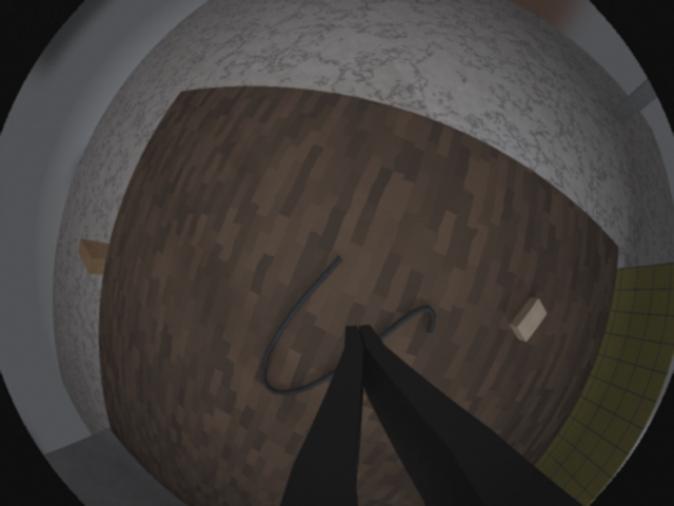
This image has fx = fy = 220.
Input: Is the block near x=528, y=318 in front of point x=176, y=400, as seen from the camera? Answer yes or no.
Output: yes
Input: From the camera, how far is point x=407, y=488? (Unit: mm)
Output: That's 157 mm.
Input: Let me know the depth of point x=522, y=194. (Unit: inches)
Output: Approximately 7.1 in.
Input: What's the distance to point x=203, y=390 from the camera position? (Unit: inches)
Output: 8.1 in, roughly.
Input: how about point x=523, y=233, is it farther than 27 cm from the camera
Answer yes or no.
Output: no
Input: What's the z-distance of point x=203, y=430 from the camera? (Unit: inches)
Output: Somewhere near 7.8 in.
